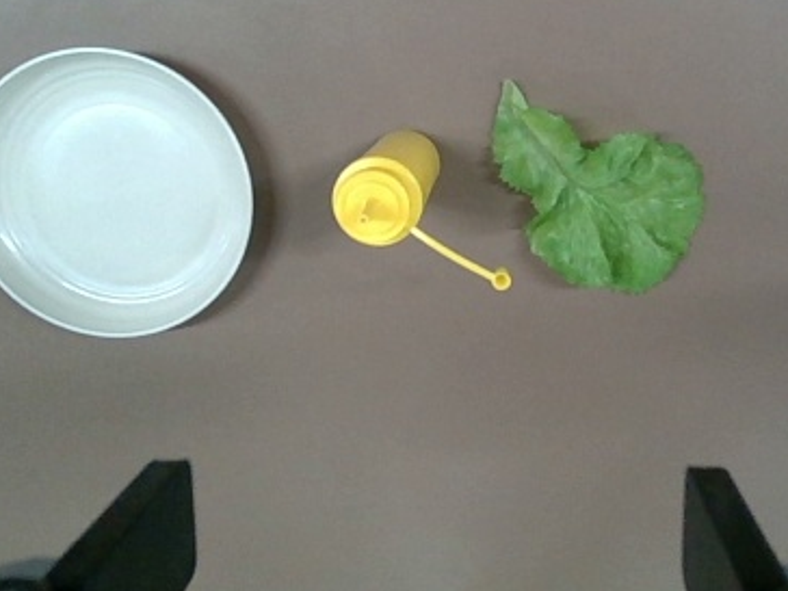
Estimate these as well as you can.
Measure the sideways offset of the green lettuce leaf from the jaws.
Right 93mm.
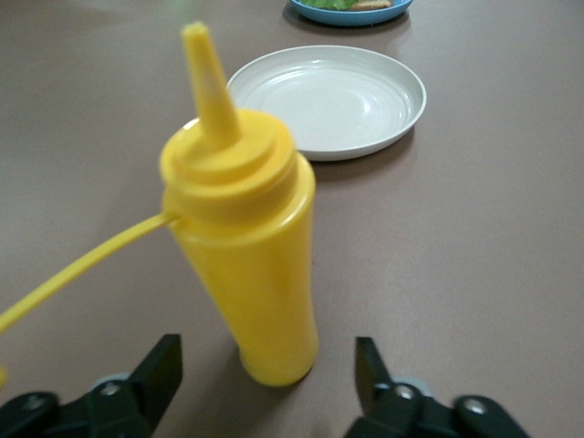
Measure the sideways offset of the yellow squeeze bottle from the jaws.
Left 4mm.
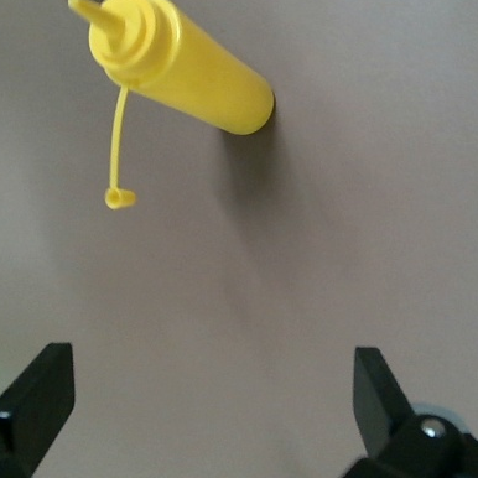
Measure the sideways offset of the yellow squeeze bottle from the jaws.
Left 34mm.
